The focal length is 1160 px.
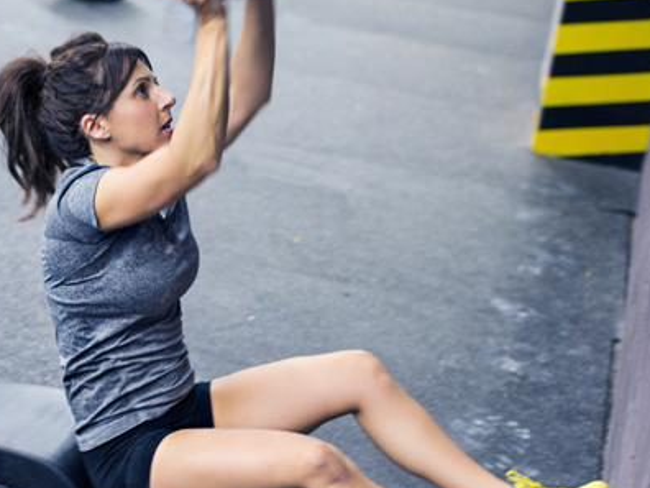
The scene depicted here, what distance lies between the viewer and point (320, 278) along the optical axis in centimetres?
364

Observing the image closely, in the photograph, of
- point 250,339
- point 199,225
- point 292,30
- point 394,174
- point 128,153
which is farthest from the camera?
point 292,30

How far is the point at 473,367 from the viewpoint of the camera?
323 centimetres

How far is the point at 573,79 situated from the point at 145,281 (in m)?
3.16

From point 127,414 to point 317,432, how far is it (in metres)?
0.73

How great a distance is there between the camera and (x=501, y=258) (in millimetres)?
3957

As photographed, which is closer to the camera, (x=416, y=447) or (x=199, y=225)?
(x=416, y=447)

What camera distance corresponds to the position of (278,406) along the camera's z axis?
241 centimetres

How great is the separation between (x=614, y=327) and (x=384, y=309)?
678 mm

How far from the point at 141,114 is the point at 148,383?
0.53 m

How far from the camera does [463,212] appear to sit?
14.1ft

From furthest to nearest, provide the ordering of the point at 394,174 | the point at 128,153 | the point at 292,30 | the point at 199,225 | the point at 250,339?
the point at 292,30 → the point at 394,174 → the point at 199,225 → the point at 250,339 → the point at 128,153

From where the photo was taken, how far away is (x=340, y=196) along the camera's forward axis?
4.30 meters

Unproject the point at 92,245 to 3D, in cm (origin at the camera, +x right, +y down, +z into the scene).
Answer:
(-43, 0, 213)

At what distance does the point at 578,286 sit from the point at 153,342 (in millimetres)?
1940

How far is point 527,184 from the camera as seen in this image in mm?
4663

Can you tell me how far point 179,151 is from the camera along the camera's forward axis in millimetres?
1876

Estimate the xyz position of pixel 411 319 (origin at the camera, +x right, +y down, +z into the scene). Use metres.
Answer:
(0.25, 0.22, 3.47)

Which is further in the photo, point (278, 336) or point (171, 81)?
point (171, 81)

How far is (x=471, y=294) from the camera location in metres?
3.67

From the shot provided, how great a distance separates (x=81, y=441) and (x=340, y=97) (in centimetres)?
332

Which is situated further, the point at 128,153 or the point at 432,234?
the point at 432,234

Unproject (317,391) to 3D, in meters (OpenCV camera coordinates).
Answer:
(-0.02, 0.31, 2.43)
